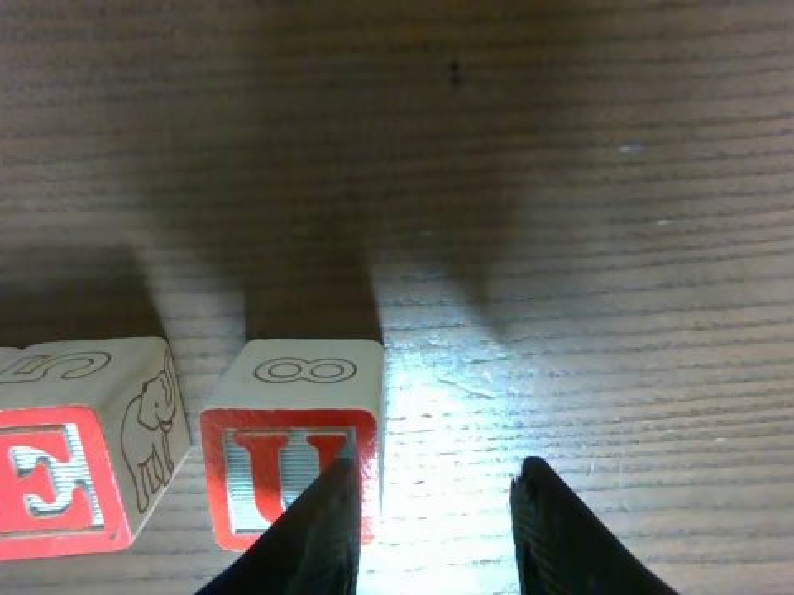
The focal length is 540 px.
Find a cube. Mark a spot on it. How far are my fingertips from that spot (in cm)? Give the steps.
Where the fingertips would meet: pixel (424, 487), depth ≈ 9.5 cm
Cube: pixel (291, 414), depth ≈ 9.1 cm
Ahead = object depth - fingertip depth = 9.1 - 9.5 = -0.4 cm
Right of the fingertips ≈ -2.3 cm
Down from the fingertips ≈ -1.4 cm
Total distance = sqrt(ahead^2 + right^2 + down^2) = sqrt((-0.4)^2 + (-2.3)^2 + (-1.4)^2) = 2.7 cm
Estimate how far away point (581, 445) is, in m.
0.130
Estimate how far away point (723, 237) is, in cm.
11.5
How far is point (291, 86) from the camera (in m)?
0.101
